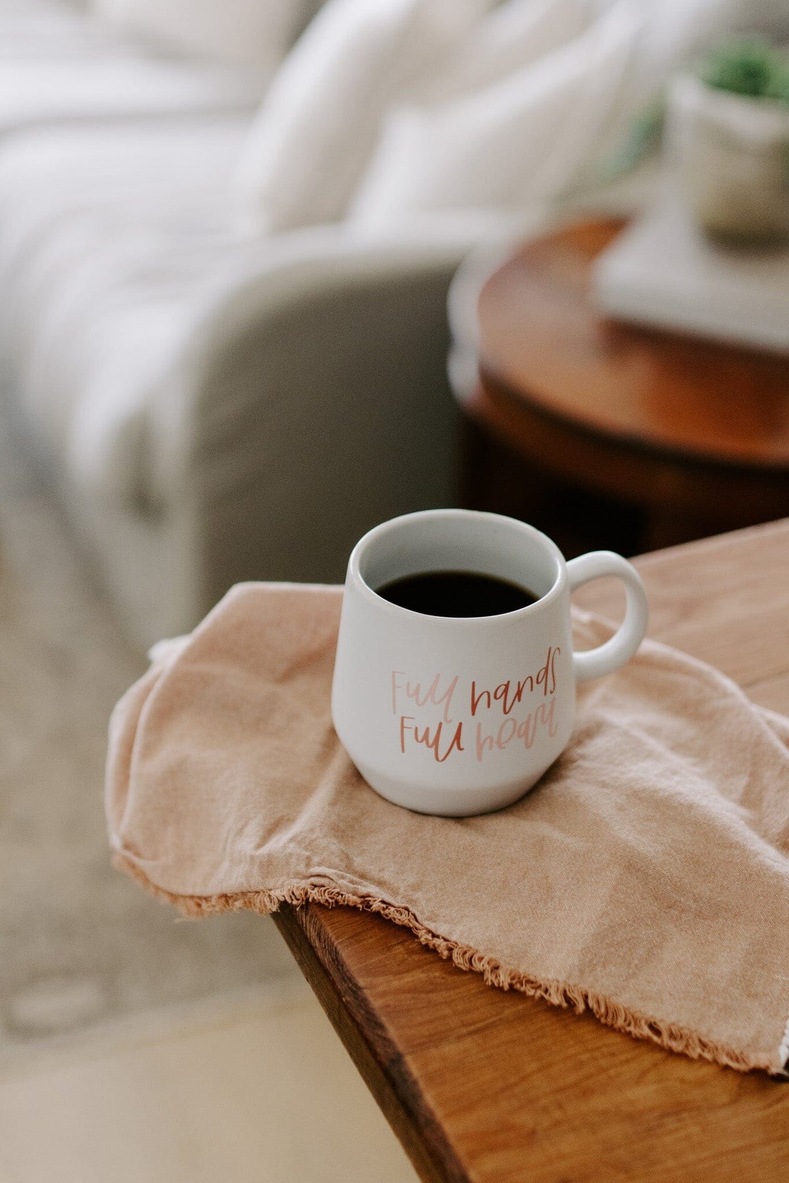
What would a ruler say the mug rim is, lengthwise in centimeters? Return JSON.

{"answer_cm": 8.2}

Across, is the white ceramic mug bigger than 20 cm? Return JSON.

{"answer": false}

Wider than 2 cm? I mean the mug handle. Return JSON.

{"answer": true}

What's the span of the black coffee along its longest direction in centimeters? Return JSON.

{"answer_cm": 6.3}

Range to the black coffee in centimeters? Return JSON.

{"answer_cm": 63.7}

